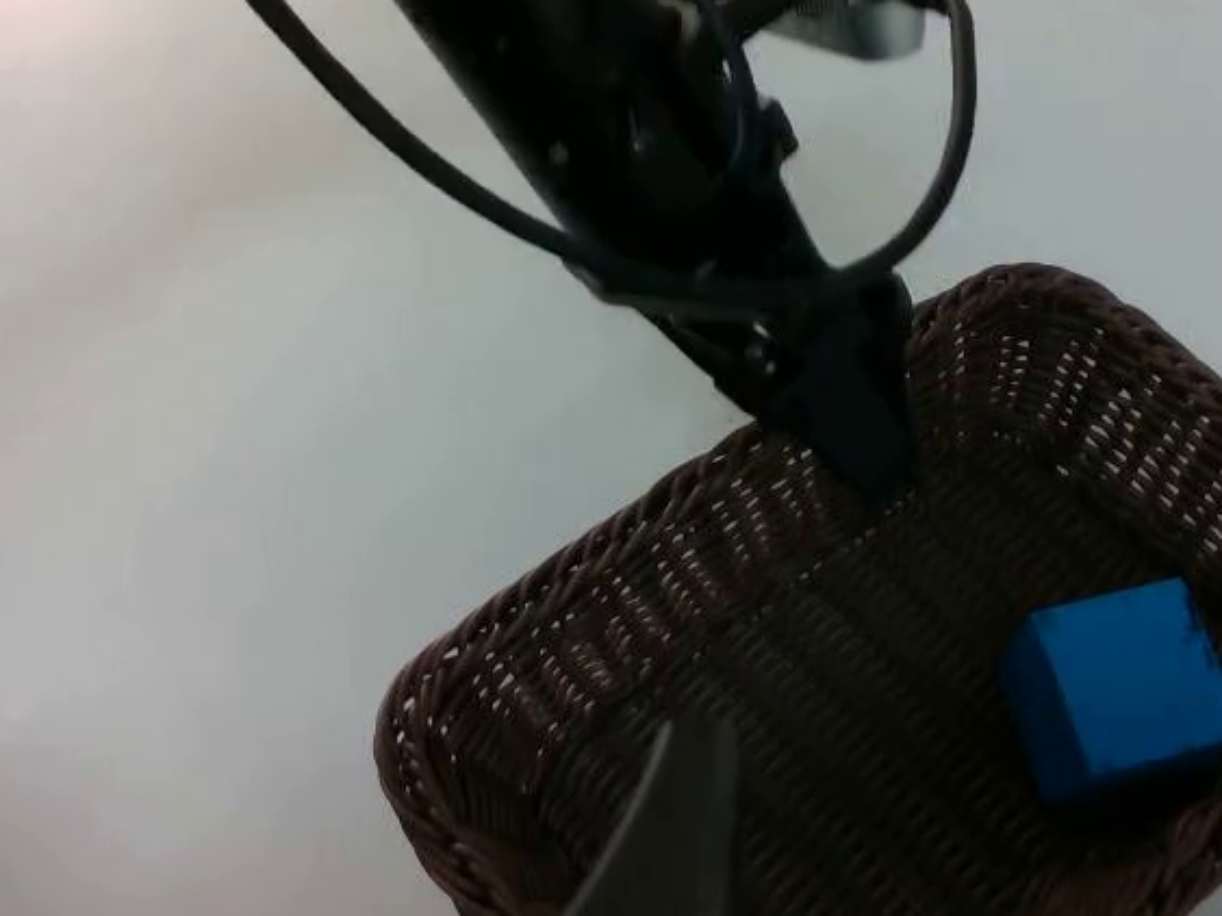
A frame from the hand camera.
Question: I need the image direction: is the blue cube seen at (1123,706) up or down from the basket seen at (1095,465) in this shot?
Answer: down

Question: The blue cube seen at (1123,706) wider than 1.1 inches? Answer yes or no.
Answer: yes

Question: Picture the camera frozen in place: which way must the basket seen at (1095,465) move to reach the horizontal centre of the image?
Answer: left

